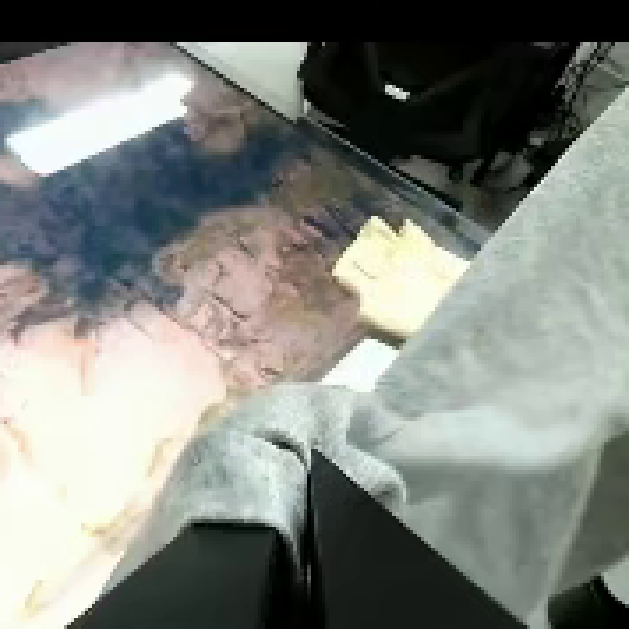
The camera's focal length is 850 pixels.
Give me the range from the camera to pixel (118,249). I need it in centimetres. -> About 99.3 cm.
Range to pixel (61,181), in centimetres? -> About 104.4 cm.
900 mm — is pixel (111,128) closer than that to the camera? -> No.
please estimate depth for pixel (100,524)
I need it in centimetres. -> About 72.0 cm.
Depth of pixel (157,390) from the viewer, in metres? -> About 0.866 m.
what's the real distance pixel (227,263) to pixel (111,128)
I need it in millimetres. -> About 276 mm.
